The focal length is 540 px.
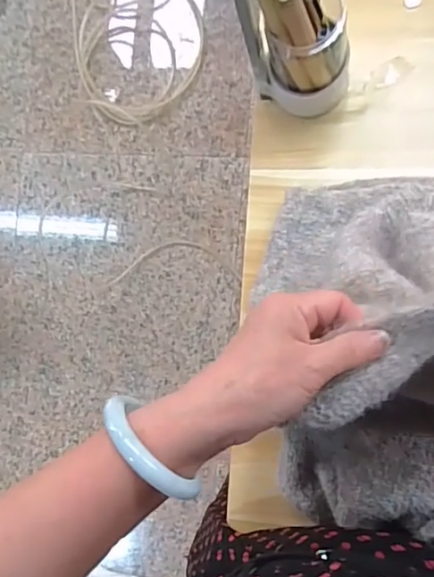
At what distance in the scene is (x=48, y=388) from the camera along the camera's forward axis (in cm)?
140.9

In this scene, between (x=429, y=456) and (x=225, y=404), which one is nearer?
(x=225, y=404)

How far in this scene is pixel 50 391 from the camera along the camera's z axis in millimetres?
1407

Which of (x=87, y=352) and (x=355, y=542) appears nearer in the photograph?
(x=355, y=542)

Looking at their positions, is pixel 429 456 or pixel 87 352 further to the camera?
pixel 87 352

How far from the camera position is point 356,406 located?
297 millimetres

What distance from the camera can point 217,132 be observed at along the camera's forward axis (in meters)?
1.400

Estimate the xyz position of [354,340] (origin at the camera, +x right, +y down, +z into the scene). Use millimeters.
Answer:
(75, 29, 287)

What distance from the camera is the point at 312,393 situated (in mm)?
272

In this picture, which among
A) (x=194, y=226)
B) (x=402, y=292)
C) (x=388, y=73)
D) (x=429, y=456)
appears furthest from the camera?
(x=194, y=226)

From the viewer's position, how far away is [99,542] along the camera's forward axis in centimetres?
27.9

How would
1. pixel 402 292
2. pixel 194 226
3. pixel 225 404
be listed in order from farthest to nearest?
pixel 194 226 > pixel 402 292 > pixel 225 404

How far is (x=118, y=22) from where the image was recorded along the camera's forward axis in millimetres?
1472

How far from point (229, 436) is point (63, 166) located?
1.328 m

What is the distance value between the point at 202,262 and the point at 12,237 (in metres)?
0.527

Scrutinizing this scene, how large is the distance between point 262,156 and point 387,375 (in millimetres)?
372

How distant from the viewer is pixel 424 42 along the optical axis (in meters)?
0.594

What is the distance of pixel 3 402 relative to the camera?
143.4 cm

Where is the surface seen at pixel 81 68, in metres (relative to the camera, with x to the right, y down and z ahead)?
(-0.341, -0.546, 1.496)

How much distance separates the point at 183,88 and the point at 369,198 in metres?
0.998

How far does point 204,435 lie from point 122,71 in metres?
1.367

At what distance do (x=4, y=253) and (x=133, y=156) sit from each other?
43.1 cm

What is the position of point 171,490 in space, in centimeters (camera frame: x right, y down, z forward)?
(-2.4, 10.5, 26.5)
